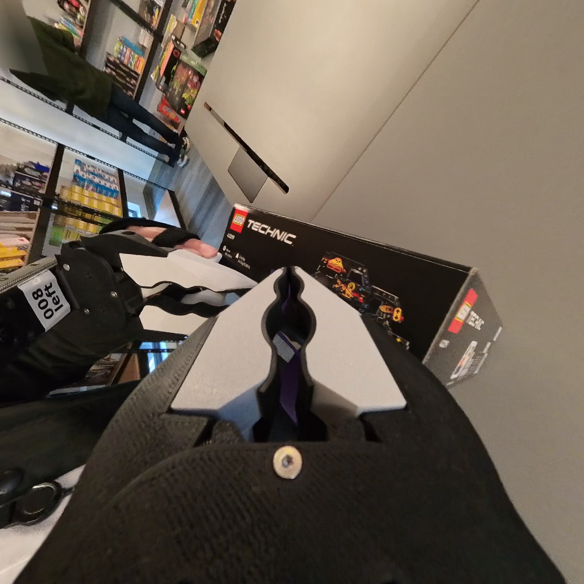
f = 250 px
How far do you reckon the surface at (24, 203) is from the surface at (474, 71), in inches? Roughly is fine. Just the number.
109
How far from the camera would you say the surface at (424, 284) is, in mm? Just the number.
103
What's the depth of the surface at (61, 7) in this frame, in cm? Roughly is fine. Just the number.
242
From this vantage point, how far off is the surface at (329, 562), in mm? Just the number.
38
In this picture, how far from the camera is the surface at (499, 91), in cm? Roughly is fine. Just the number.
32
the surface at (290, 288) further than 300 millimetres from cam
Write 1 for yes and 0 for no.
0
